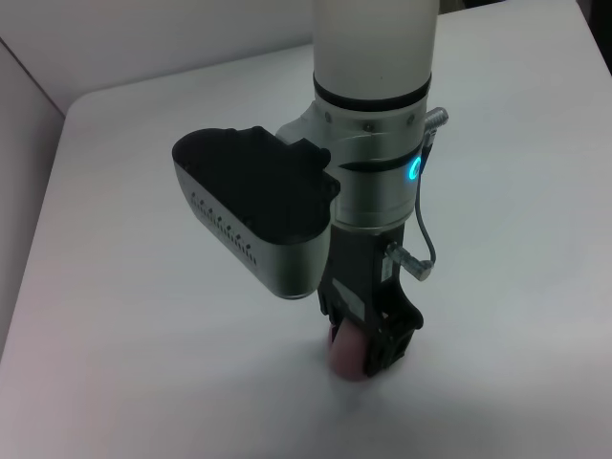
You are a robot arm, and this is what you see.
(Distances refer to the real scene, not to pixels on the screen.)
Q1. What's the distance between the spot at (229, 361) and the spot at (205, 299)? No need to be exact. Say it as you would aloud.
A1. seven centimetres

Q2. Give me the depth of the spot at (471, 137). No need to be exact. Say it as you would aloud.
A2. fifty-nine centimetres

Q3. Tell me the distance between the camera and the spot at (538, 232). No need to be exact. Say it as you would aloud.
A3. fifty-four centimetres

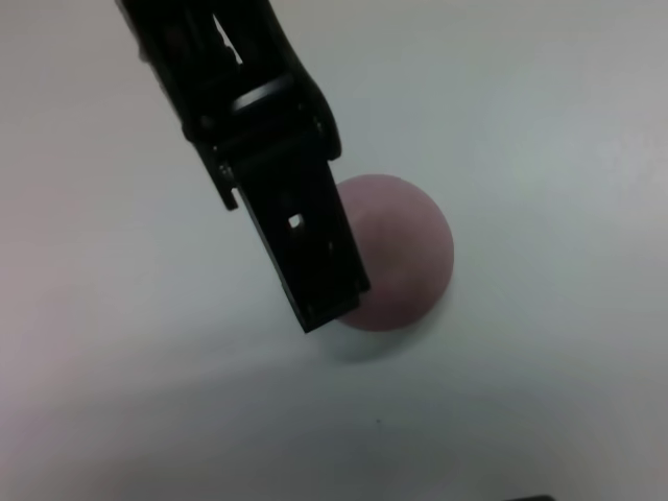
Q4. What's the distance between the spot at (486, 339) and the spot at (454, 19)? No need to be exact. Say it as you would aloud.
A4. sixteen centimetres

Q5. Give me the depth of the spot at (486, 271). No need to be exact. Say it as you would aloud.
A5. thirty-one centimetres

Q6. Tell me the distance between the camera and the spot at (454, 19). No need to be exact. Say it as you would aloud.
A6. thirty-three centimetres

